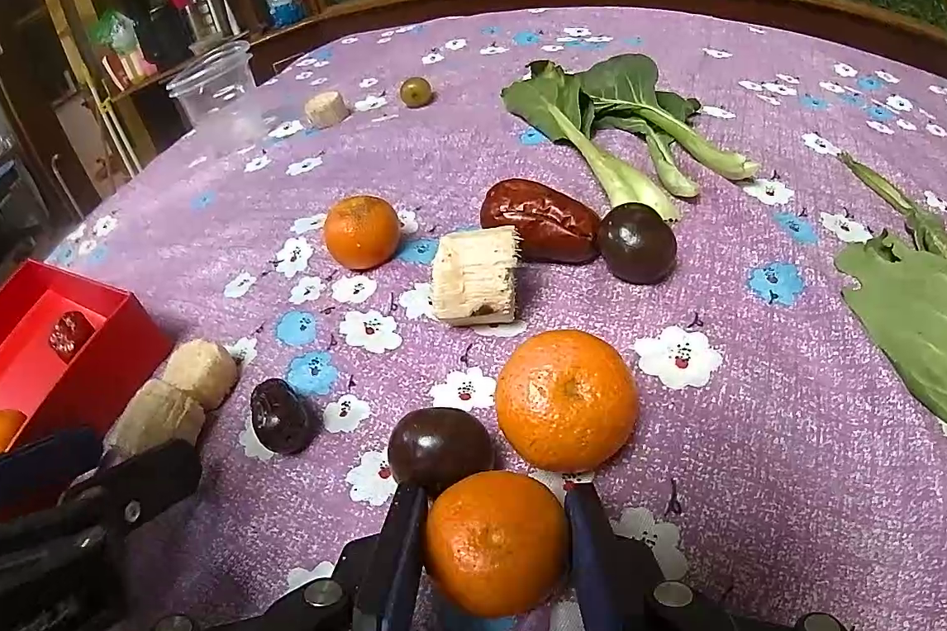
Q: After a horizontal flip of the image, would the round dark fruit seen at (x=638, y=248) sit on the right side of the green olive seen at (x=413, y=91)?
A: no
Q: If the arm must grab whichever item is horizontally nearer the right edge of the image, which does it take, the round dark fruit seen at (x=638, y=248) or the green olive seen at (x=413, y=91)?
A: the round dark fruit
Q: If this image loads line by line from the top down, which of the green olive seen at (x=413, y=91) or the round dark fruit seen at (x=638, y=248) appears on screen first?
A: the green olive
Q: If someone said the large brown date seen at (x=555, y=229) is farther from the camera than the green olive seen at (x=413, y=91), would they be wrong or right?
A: wrong
